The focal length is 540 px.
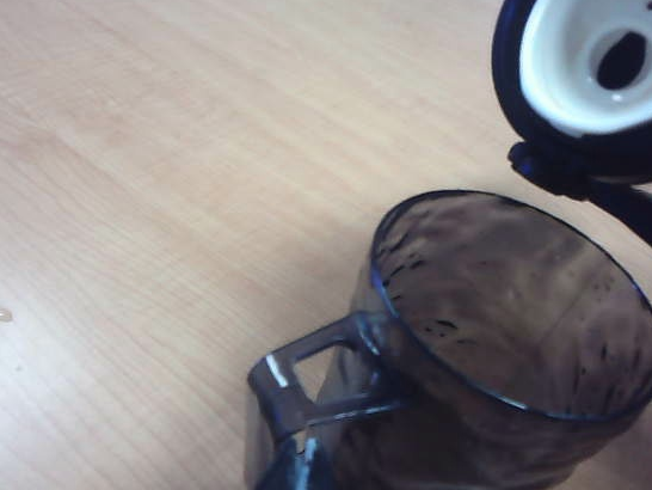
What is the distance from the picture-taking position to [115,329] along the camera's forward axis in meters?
0.21

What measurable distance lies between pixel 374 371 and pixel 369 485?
4.1cm

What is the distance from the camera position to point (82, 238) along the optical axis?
0.24 m

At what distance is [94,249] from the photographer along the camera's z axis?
238 millimetres

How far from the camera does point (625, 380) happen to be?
0.13 metres

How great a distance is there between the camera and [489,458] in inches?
4.59

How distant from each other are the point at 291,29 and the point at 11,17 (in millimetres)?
207

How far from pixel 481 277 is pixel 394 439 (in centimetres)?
7.1

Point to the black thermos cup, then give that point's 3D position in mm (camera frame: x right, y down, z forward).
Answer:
(610, 57), at (64, -42, 120)

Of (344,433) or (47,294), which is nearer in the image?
(344,433)

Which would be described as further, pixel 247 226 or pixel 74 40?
pixel 74 40

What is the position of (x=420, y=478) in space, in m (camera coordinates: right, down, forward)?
(0.023, 0.056, 0.128)

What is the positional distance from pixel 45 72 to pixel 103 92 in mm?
36

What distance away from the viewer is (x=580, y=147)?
122mm

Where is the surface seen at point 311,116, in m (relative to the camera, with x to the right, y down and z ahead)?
(-0.010, -0.087, 0.365)

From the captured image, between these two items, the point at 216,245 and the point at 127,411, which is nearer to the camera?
the point at 127,411

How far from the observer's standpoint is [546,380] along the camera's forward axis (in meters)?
0.17

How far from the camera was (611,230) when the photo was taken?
13.60 inches
